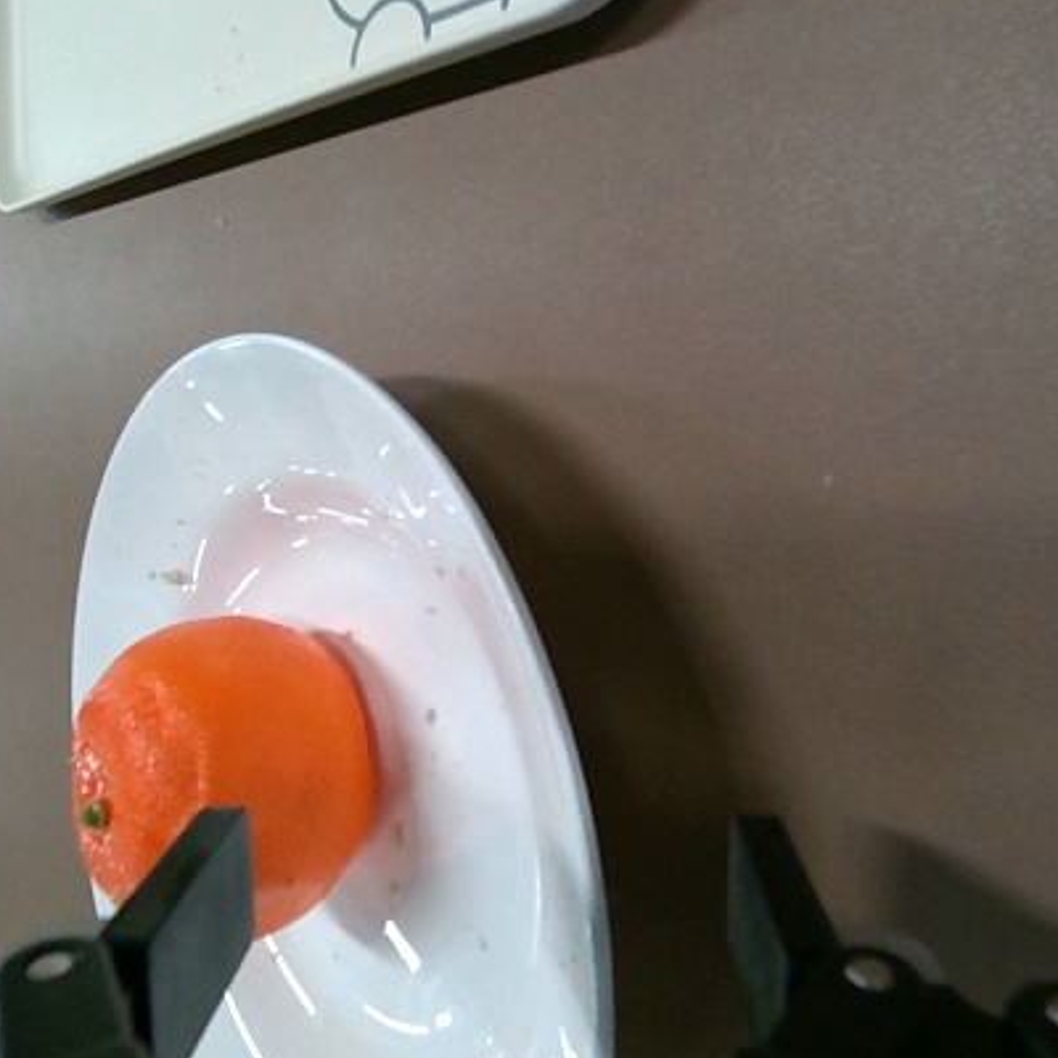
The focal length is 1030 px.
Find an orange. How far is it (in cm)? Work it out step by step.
Location: (226, 768)
Edge pixels: (74, 739), (380, 803)
Span in the image = √((380 - 74)² + (803 - 739)²) = 313 px
Real span ≈ 7.1 cm
Distance = focal length · real span / span in the image = 1030 · 7.1 / 313 = 23.4 cm
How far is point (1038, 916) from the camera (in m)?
0.143
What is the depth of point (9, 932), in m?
0.498
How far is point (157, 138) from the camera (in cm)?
32.7
